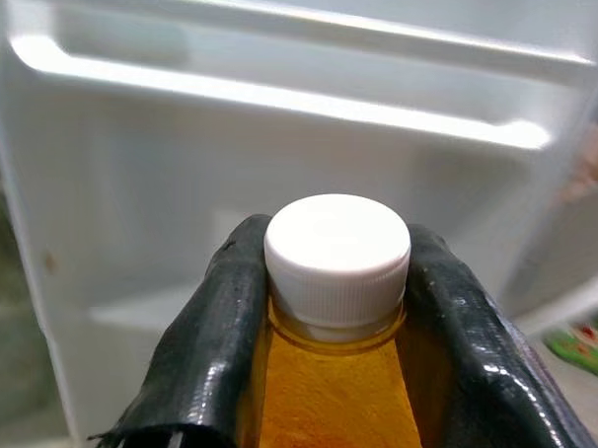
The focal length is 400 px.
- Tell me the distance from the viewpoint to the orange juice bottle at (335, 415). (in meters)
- About 0.083 m
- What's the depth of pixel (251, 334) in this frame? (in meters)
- About 0.059 m
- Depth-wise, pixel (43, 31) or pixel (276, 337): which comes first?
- Pixel (276, 337)
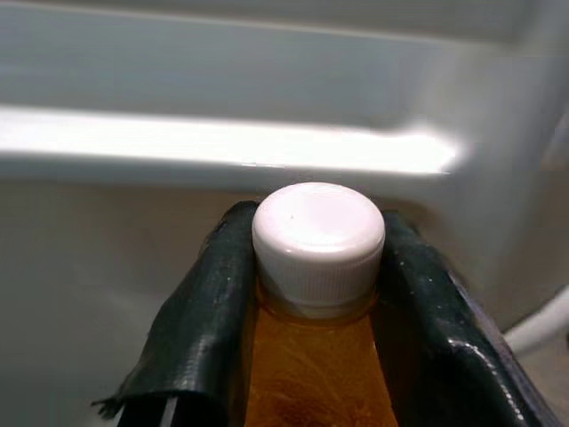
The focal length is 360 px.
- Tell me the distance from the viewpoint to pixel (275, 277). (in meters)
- About 0.073 m
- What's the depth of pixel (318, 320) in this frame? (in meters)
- About 0.074 m
